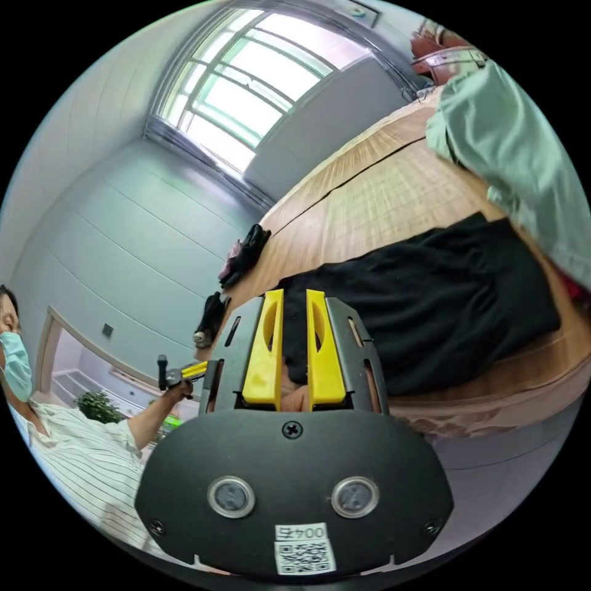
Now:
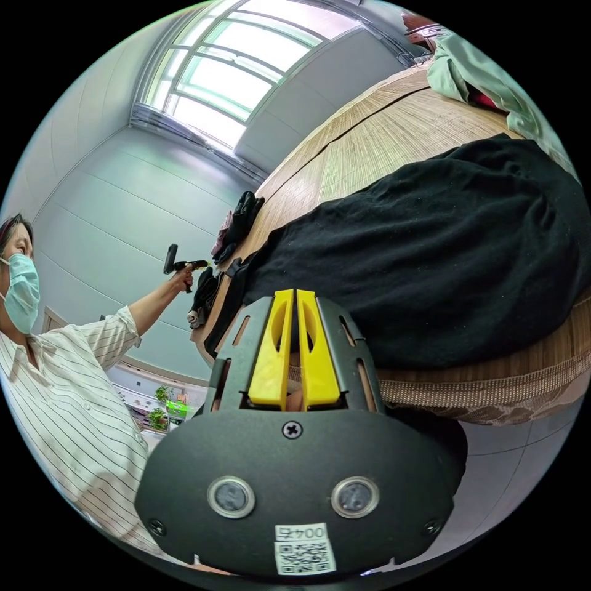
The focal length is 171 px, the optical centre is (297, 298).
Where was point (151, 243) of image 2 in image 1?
[159, 259]
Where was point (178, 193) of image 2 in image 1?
[188, 213]
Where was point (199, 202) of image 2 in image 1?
[207, 224]
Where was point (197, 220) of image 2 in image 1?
[205, 241]
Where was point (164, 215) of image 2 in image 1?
[173, 233]
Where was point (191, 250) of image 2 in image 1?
[197, 271]
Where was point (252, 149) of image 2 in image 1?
[260, 175]
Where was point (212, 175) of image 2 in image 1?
[220, 197]
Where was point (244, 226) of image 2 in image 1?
[251, 256]
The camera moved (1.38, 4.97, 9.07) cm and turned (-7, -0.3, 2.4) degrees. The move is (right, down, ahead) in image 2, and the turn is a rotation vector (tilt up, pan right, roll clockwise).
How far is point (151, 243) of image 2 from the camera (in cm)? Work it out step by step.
Match in image 1: (159, 259)
Lens distortion: too large to triangulate
Depth ~ 152.7 cm
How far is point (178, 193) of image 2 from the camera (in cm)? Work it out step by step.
Match in image 1: (188, 213)
Lens distortion: too large to triangulate
Depth ~ 174.3 cm
